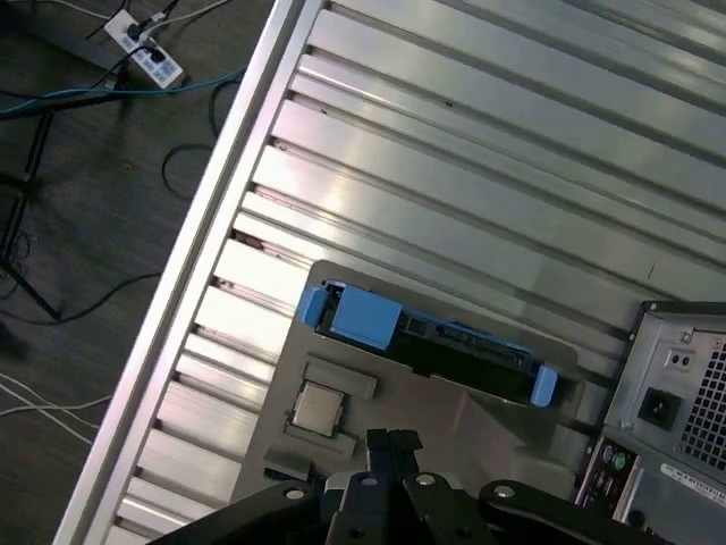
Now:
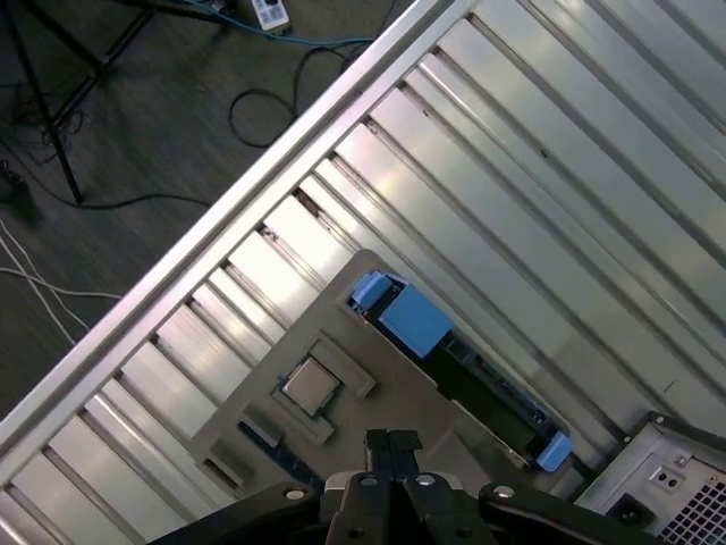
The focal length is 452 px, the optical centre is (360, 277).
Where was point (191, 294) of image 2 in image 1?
[174, 369]
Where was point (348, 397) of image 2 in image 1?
[358, 405]
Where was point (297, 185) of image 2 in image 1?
[232, 227]
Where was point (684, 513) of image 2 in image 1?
[704, 386]
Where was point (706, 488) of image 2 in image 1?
[715, 354]
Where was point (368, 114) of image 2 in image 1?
[270, 134]
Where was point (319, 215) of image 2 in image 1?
[263, 246]
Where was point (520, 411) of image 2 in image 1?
[499, 360]
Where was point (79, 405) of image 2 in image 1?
[113, 515]
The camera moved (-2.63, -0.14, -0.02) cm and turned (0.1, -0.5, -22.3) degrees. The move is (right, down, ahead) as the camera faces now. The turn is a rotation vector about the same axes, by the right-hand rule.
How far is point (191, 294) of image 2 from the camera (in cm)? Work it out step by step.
Same point in image 1: (174, 369)
Lens distortion: small
Corrected for the turn = (174, 369) rotated by (-0.1, 0.5, 22.3) degrees = (157, 293)
Disparity in x = 157 - 191 = -34 px
Pixels from centre = 157 - 360 = -203 px
Depth = (focal length · move right - pixels from centre · move ahead) / disparity = (452 · (-2.63) - (-203) · (-0.02)) / (-34) = (-1188.76 - 4.06) / (-34) = -1192.82 / (-34) = 35.1 cm
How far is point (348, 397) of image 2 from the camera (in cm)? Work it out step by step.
Same point in image 1: (358, 405)
Lens distortion: small
Corrected for the turn = (358, 405) rotated by (-0.1, 0.5, 22.3) degrees = (313, 396)
Disparity in x = 313 - 348 = -35 px
Pixels from centre = 313 - 360 = -47 px
Depth = (focal length · move right - pixels from centre · move ahead) / disparity = (452 · (-2.63) - (-47) · (-0.02)) / (-35) = (-1188.76 - 0.94) / (-35) = -1189.7 / (-35) = 34.0 cm
